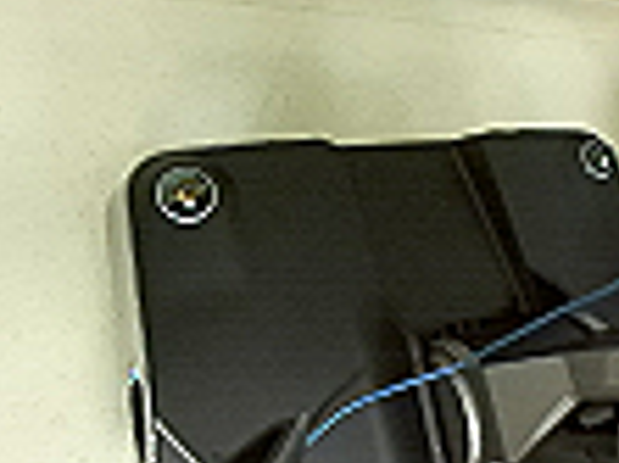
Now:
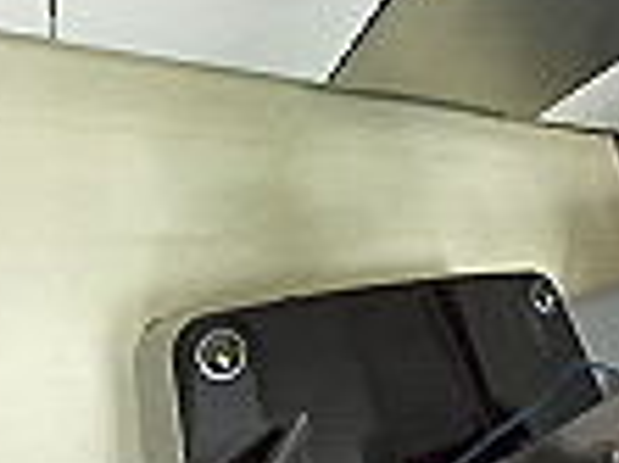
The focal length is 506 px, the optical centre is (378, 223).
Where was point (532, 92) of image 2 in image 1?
out of view
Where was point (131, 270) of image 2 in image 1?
[119, 140]
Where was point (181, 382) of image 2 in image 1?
[136, 222]
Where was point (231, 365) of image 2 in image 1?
[197, 208]
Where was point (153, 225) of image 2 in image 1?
[142, 92]
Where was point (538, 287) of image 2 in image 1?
[589, 147]
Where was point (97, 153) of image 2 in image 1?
[76, 11]
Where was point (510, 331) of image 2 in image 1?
[552, 195]
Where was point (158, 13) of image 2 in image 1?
out of view
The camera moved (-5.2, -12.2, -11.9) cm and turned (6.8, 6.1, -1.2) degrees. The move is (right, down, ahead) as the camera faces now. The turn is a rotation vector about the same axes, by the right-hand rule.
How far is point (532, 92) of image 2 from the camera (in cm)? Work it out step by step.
Match in image 1: out of view, so can't triangulate
Estimated depth ≈ 122.9 cm
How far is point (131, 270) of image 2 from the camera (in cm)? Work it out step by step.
Match in image 1: (119, 140)
Lens distortion: small
With the camera's turn undone = (119, 140) rotated by (-6.8, -6.1, 1.2) degrees = (52, 191)
Parallax in x = 52 - 131 = -79 px
Pixels from centre = 52 - 378 = -326 px
Depth = (focal length × move right - pixels from centre × move ahead) / parallax = (506 × (-5.2) - (-326) × (-11.9)) / (-79) = (-2631.2 - 3879.4) / (-79) = -6510.6 / (-79) = 82.4 cm
